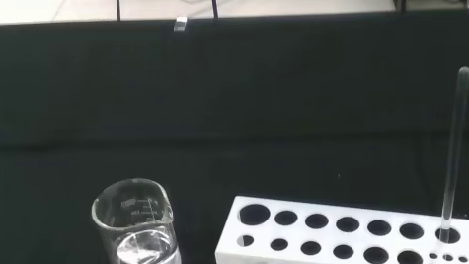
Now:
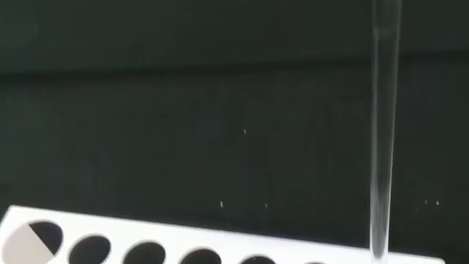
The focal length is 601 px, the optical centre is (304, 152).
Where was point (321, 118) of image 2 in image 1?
[387, 168]
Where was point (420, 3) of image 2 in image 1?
[443, 102]
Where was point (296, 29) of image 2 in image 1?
[364, 116]
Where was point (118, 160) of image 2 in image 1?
[261, 191]
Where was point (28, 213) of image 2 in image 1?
[246, 199]
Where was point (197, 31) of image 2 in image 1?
[299, 116]
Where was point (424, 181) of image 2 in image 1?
[456, 204]
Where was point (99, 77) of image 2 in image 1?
[239, 143]
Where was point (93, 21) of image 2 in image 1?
[228, 110]
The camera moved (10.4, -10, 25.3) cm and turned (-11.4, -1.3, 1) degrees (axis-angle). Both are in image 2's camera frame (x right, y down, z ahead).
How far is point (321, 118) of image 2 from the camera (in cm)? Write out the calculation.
Same point in image 1: (387, 168)
Lens distortion: small
With the camera's turn undone = (387, 168) rotated by (11.4, 1.3, -1) degrees = (402, 46)
Disparity in x = 402 - 321 = 81 px
Pixels from centre = 402 - 304 = 98 px
Depth = (focal length * move right - pixels from centre * move ahead) / disparity = (601 * 10.4 - 98 * 25.3) / 81 = (6250.4 - 2479.4) / 81 = 3771 / 81 = 46.6 cm
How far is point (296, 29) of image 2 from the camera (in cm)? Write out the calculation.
Same point in image 1: (364, 116)
Lens distortion: small
With the camera's turn undone = (364, 116) rotated by (11.4, 1.3, -1) degrees = (378, -9)
Disparity in x = 378 - 296 = 82 px
Pixels from centre = 378 - 304 = 74 px
Depth = (focal length * move right - pixels from centre * move ahead) / disparity = (601 * 10.4 - 74 * 25.3) / 82 = (6250.4 - 1872.2) / 82 = 4378.2 / 82 = 53.4 cm
